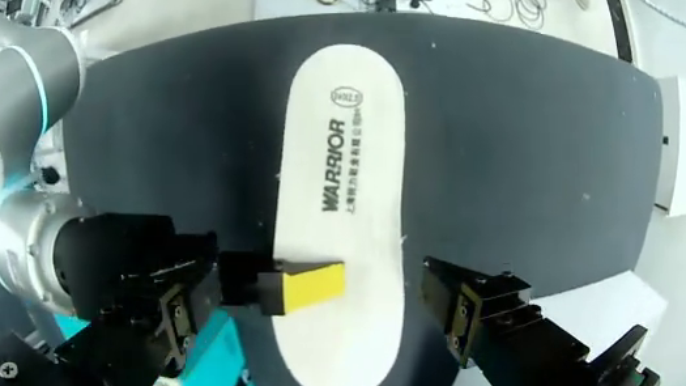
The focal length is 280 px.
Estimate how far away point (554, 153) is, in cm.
25.1
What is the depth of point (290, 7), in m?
0.90
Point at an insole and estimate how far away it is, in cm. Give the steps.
Position in the image: (339, 212)
Edges: (275, 221), (399, 222)
Size in the image = √((399 − 275)² + (222 − 221)²) = 124 px
Actual size ≈ 7.0 cm
Depth = focal length × actual size / size in the image = 280 × 7.0 / 124 = 15.8 cm
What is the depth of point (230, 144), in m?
0.32
